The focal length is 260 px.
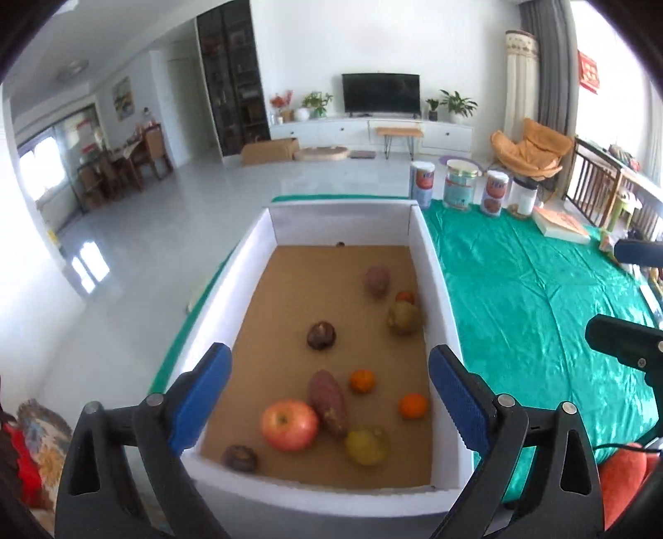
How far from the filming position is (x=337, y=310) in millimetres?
408

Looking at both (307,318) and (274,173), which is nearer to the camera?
(307,318)

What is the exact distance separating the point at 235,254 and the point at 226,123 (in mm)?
3277

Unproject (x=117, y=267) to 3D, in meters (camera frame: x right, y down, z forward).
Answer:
(-1.801, -0.060, 1.635)

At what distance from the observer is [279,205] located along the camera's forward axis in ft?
1.59

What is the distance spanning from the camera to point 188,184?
8.930 feet

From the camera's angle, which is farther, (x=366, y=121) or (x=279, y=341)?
(x=366, y=121)

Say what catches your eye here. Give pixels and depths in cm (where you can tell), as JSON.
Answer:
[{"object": "red apple", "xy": [289, 424], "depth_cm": 23.1}, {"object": "flat box", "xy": [562, 226]}, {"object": "white box", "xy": [439, 290], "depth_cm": 29.3}, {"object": "sweet potato", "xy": [327, 403], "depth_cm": 26.5}, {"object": "white jar", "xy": [523, 198], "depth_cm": 54.2}, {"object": "yellow-green pear", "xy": [367, 446], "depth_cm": 21.6}]

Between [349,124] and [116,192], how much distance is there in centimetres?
375.3

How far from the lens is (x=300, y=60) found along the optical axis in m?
2.17

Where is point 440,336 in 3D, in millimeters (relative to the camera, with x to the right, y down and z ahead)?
(131, 72, 273)

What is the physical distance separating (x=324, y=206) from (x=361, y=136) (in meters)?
2.56

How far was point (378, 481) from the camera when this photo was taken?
21.4cm

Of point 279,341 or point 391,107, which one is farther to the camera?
point 391,107

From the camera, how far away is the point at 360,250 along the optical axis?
1.695ft

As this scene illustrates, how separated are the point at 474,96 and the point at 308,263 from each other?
301.3cm

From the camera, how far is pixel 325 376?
29.4cm

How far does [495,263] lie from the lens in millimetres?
456
